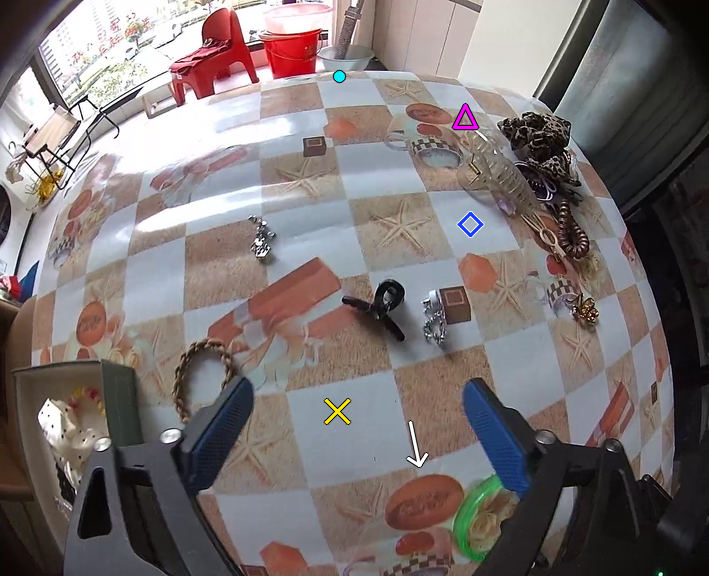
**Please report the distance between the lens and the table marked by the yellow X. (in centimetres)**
15.3 cm.

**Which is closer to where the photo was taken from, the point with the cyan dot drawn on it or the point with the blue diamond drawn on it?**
The point with the blue diamond drawn on it.

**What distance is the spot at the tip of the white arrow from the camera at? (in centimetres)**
14.5 cm.

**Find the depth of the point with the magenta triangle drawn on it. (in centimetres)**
24.4 cm.

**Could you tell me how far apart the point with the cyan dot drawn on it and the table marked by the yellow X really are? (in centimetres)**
35.4 cm.

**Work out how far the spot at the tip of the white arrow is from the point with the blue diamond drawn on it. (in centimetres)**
18.0 cm.

